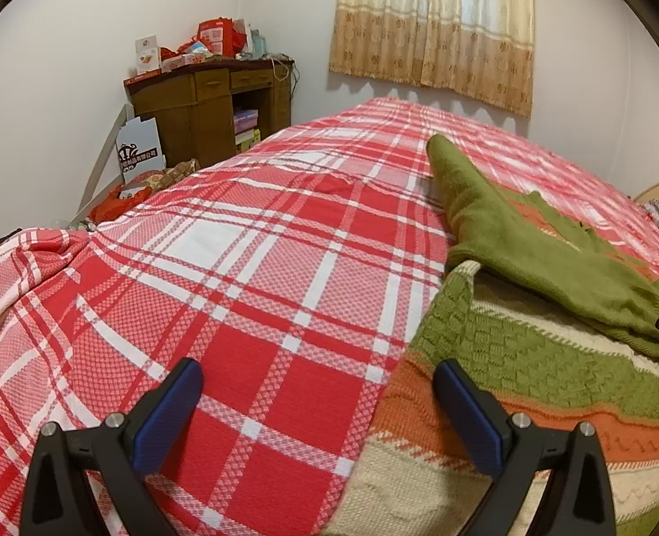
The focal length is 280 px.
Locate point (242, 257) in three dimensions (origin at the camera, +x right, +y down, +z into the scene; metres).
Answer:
(-0.049, -0.006, 0.152)

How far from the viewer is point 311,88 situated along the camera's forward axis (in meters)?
1.885

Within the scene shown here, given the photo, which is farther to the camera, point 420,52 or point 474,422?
point 420,52

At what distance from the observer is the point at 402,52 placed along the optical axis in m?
1.456

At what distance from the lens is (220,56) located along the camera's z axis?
1181mm

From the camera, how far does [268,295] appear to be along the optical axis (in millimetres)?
132

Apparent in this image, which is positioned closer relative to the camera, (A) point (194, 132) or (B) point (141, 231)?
(B) point (141, 231)

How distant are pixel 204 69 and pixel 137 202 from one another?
747 millimetres

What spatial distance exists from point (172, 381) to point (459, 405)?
100 mm

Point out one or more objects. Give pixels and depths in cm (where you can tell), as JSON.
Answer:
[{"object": "small knitted sweater", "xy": [528, 381], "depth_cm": 10.1}, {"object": "wooden cabinet", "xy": [207, 104], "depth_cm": 116.1}, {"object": "curtain", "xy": [433, 31]}, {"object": "red plaid bedspread", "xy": [257, 267], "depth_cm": 14.6}]

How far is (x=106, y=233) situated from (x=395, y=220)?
0.232 meters

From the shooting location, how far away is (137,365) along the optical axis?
0.097 m

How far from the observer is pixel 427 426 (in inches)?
3.37

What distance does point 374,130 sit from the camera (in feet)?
1.439

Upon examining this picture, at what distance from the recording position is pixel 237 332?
11.6 cm

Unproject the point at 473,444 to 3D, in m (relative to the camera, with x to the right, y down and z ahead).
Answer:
(0.046, 0.054, 0.066)

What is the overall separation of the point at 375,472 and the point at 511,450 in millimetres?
45

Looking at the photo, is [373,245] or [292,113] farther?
[292,113]
